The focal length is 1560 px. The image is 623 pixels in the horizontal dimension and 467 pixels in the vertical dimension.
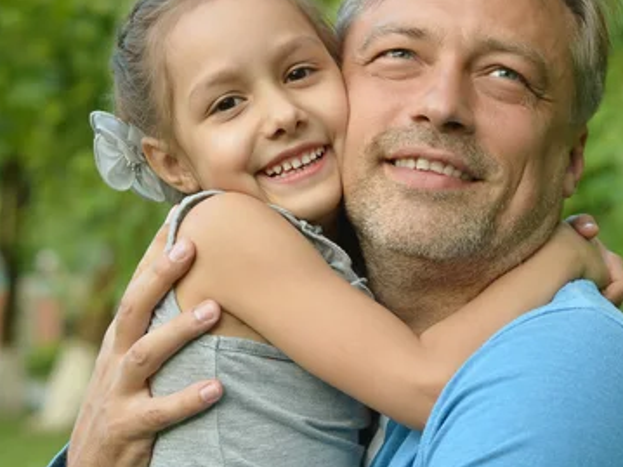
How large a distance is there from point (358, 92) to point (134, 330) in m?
0.60

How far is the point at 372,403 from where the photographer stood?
2.53 m

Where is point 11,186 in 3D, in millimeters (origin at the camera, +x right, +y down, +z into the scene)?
(-4497, -703, 23630)

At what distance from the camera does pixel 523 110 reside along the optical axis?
273 centimetres

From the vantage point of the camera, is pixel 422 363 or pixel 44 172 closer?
pixel 422 363

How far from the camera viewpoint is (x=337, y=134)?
9.51 feet

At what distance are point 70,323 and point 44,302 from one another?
30.1 ft

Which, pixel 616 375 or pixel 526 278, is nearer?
pixel 616 375

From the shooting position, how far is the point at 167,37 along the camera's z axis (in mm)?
3003

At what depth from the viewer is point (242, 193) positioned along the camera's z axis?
2.85 meters

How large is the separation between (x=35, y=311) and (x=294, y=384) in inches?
1652

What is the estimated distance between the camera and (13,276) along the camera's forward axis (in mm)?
24291

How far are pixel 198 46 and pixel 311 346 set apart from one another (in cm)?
68

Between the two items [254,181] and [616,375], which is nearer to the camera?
[616,375]

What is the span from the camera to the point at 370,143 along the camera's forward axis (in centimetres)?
280

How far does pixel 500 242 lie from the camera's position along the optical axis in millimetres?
2741

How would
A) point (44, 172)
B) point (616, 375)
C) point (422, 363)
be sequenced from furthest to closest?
1. point (44, 172)
2. point (422, 363)
3. point (616, 375)

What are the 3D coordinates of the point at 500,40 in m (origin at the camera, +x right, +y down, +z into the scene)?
(0.32, -0.33, 2.66)

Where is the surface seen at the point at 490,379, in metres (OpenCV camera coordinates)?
(0.25, 0.20, 2.14)

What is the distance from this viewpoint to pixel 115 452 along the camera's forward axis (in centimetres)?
280

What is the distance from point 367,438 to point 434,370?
1.21 feet

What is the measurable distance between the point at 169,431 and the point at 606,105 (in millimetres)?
9480

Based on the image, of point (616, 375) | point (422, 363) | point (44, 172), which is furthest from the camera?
point (44, 172)
